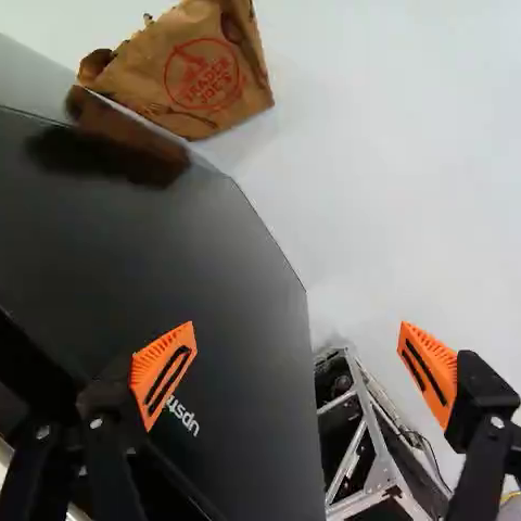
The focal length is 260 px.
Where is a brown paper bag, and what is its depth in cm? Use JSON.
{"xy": [190, 71], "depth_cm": 58.9}
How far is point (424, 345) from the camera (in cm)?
14.7
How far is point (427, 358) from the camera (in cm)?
14.1
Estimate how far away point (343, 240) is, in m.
0.903
